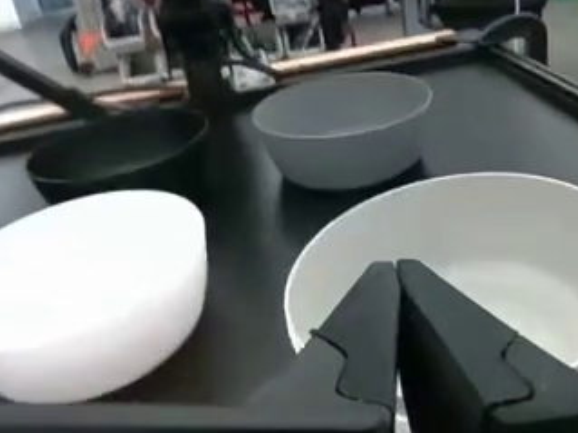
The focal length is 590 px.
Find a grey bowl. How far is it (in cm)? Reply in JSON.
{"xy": [327, 162], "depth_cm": 48.2}
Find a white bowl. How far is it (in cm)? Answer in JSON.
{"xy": [62, 308], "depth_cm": 37.8}
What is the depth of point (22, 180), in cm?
59.9
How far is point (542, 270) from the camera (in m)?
0.31
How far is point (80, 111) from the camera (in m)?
0.71
